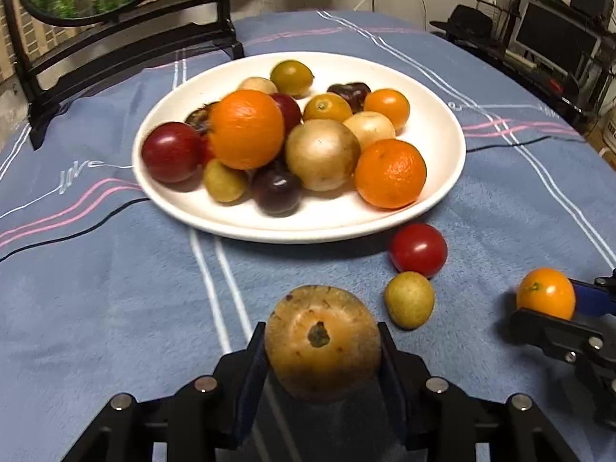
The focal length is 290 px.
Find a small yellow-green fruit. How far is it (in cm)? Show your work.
Location: (409, 299)
Edge pixels: (401, 272), (419, 327)
Apparent span = √((419 - 401)² + (327 - 272)²) = 58 px
Physical span ≈ 2.8 cm
Depth = focal length · physical span / apparent span = 290 · 2.8 / 58 = 14.0 cm
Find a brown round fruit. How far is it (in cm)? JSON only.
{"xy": [322, 342], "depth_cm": 9.7}
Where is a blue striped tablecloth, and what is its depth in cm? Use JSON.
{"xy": [81, 324], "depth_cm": 13.1}
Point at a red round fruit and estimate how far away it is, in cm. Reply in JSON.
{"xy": [419, 247], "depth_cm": 14.5}
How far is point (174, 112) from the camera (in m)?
0.216
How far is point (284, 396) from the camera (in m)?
0.124
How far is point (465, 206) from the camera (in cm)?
19.5
